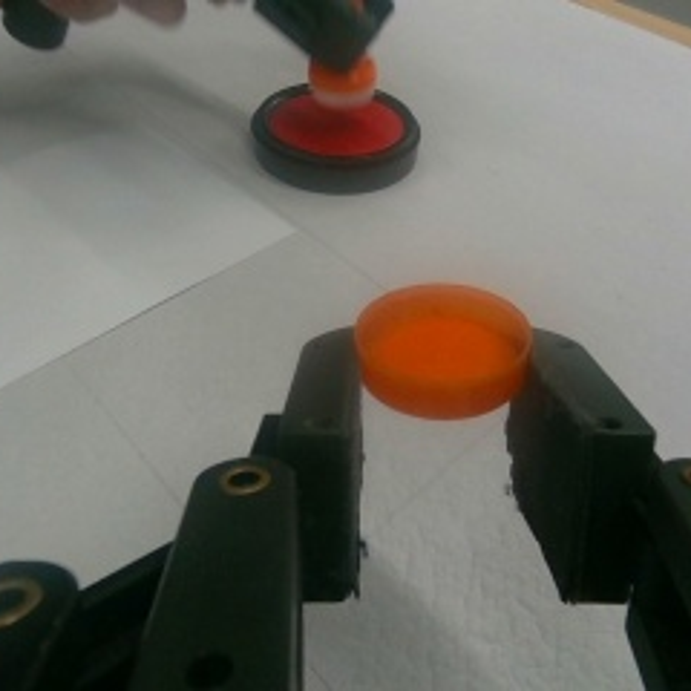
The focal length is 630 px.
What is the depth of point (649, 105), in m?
0.317
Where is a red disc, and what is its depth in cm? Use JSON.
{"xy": [312, 128], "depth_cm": 25.1}
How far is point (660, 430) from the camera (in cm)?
17.7
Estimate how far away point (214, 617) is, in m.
0.050
